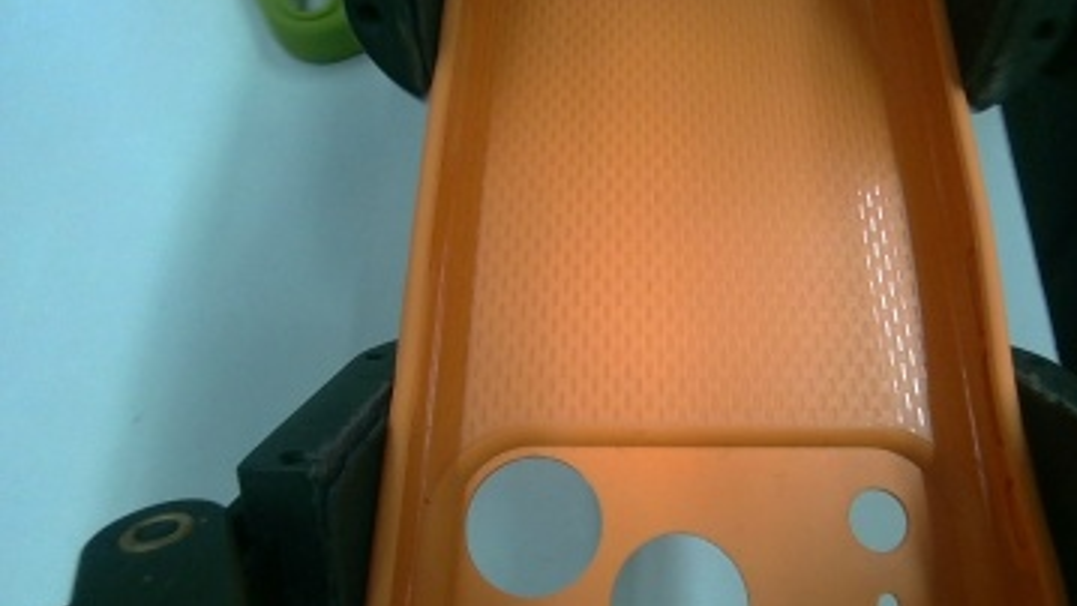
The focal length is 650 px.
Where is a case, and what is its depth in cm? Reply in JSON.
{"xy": [676, 271], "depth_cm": 8.6}
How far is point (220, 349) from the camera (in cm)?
17.7
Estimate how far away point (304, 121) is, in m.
0.201
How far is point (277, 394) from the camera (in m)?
0.174
